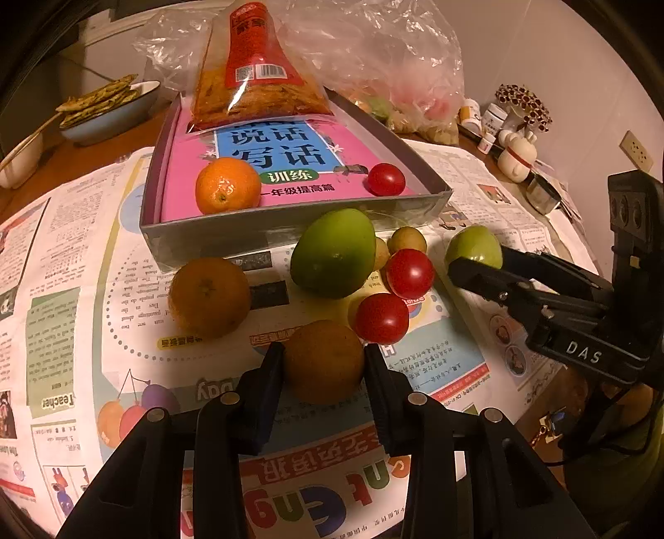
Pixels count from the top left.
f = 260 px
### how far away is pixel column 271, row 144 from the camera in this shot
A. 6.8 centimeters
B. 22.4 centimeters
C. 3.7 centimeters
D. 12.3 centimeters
B

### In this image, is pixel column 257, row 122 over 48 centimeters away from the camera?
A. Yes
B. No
B

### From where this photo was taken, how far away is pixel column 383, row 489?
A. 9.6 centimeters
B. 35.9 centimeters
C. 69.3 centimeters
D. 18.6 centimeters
A

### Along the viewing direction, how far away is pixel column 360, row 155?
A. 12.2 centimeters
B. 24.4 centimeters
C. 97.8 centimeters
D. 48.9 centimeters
B

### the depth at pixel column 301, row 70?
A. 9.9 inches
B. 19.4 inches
A

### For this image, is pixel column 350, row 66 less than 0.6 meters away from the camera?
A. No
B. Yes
B

